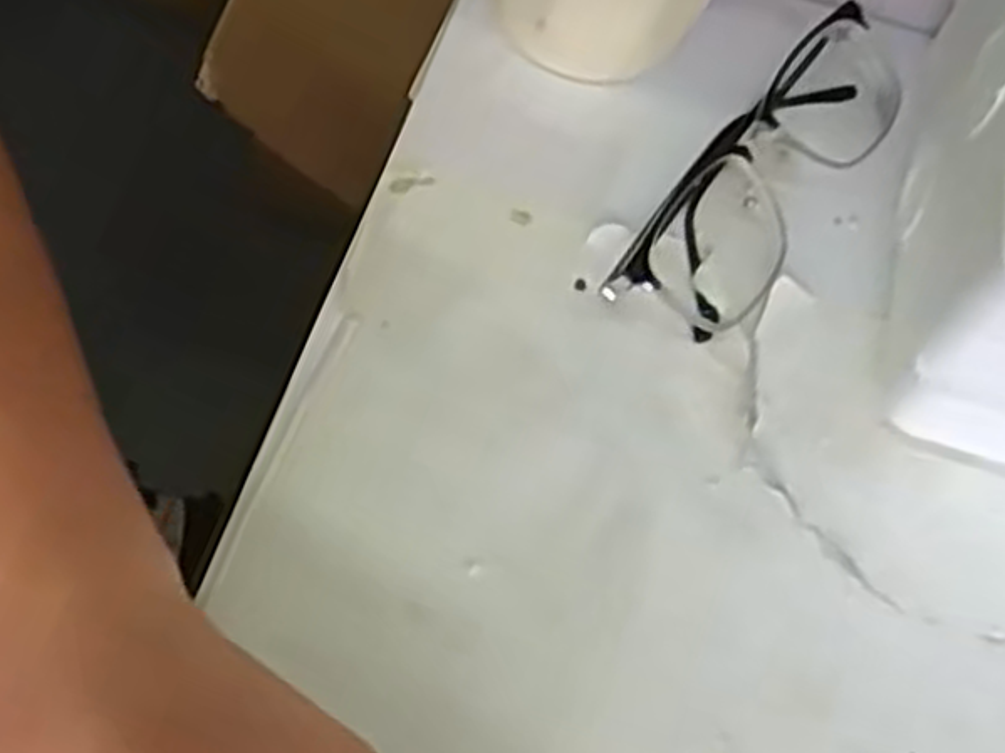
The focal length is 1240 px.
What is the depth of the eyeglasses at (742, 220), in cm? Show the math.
Endpoints: (853, 1), (607, 302)
True size ≈ 12.2 cm
Apparent size = √((853 - 607)² + (302 - 1)²) = 389 px
Distance from the camera = focal length · true size / apparent size = 1240 · 12.2 / 389 = 38.9 cm
